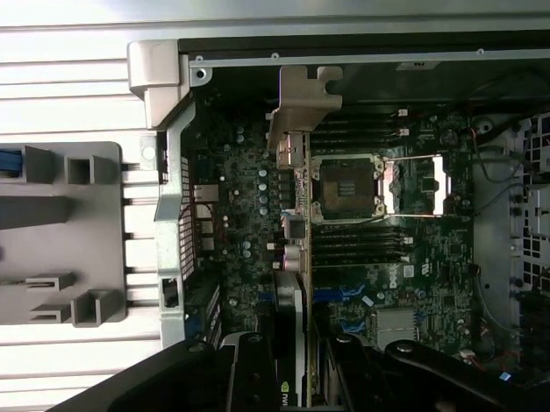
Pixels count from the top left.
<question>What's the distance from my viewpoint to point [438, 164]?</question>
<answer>around 13.2 inches</answer>
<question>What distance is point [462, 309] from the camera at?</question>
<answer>around 15.3 inches</answer>
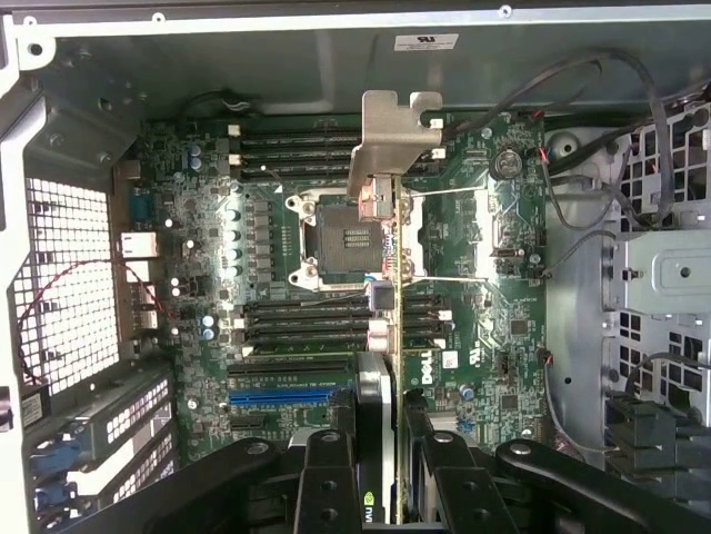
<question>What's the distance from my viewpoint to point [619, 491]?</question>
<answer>around 3.4 inches</answer>
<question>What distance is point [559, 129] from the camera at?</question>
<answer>around 13.3 inches</answer>
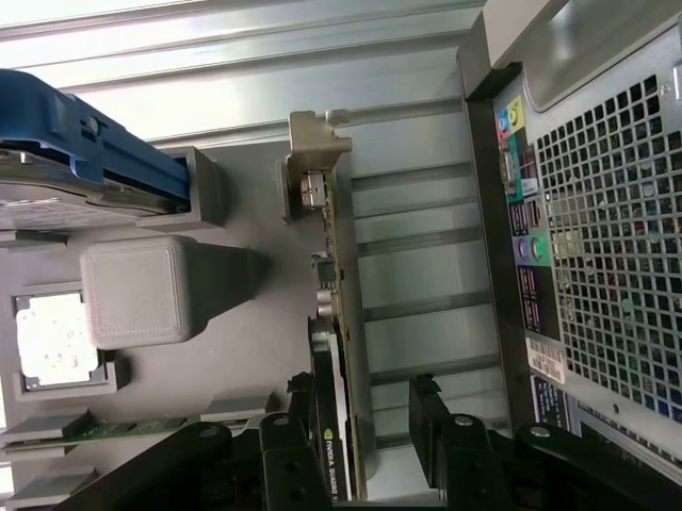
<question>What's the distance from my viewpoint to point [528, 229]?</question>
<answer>around 8.6 inches</answer>
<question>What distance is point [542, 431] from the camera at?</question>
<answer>around 4.0 inches</answer>
